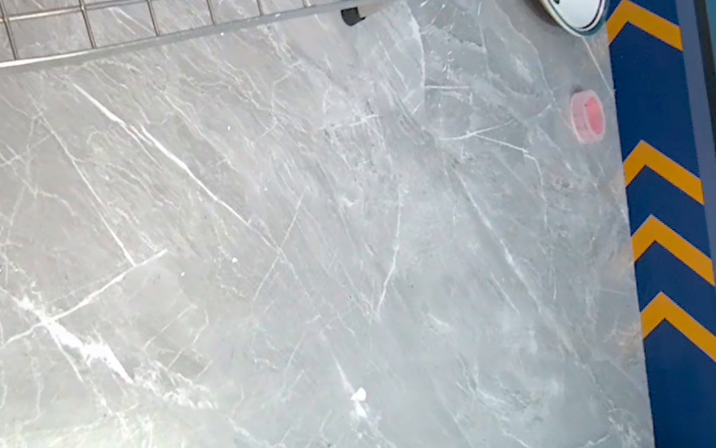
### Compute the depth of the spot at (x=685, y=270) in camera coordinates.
81.4 centimeters or so.

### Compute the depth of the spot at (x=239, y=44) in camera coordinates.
35.5 centimeters or so.

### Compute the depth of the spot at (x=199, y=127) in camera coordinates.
32.6 centimeters or so.

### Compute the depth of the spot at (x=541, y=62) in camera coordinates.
66.2 centimeters or so.

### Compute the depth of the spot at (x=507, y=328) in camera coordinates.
55.9 centimeters or so.

